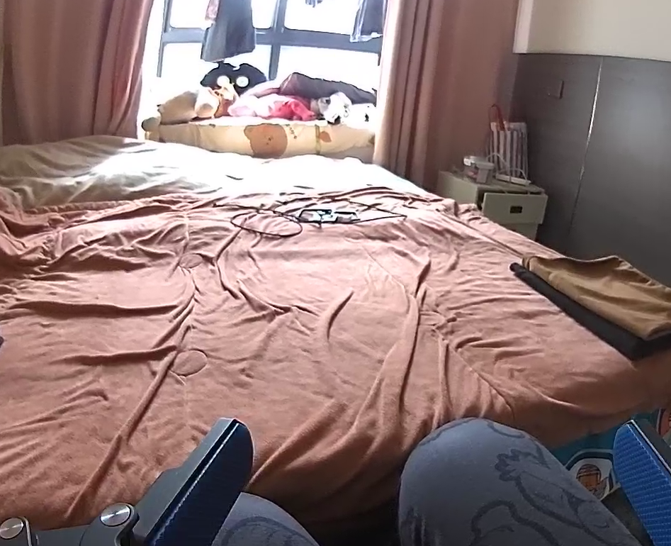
Please tell me whether the point at [351, 34] or the point at [487, 192] is farther from the camera. Answer in a sentence.

When the point at [351, 34] and the point at [487, 192] are compared by camera distance, the farther is the point at [351, 34].

How much further from the lens than the point at [480, 508] is the point at [590, 124]? Answer in a sentence.

From the camera, the point at [590, 124] is more distant than the point at [480, 508] by 1.33 meters.

Checking: how far is the point at [364, 159] from my camera right now? Answer in a sentence.

The point at [364, 159] sits 2.09 meters from the camera.

Estimate the distance from the camera to the point at [461, 68]. Answer in a sentence.

The camera's distance to the point at [461, 68] comes out to 1.92 meters.

